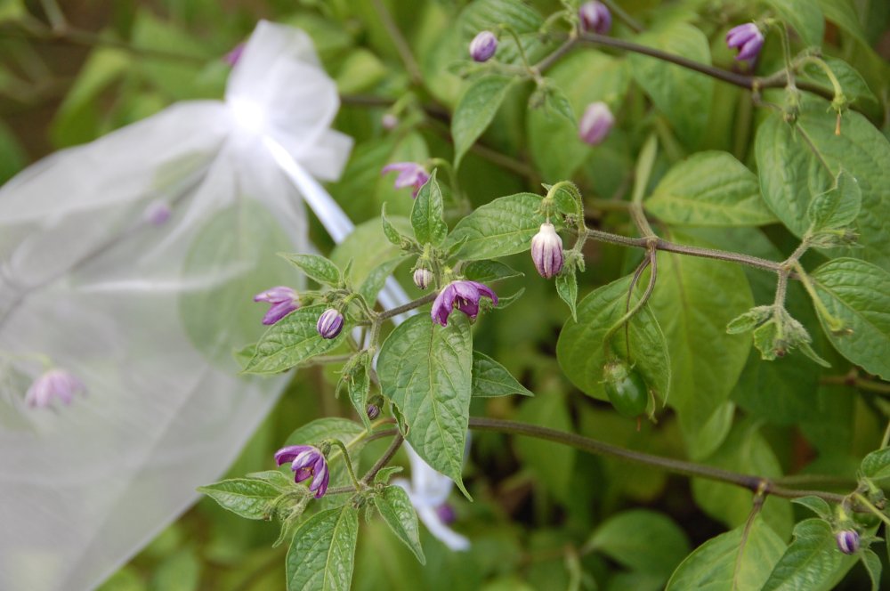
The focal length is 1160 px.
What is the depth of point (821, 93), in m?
0.43
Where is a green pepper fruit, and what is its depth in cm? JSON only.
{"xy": [626, 389], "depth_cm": 39.0}
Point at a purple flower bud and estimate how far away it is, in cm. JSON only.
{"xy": [460, 300], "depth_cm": 35.8}
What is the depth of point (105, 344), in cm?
53.3
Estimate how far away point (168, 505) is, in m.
0.53
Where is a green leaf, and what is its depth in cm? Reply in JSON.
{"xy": [700, 329], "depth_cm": 43.4}
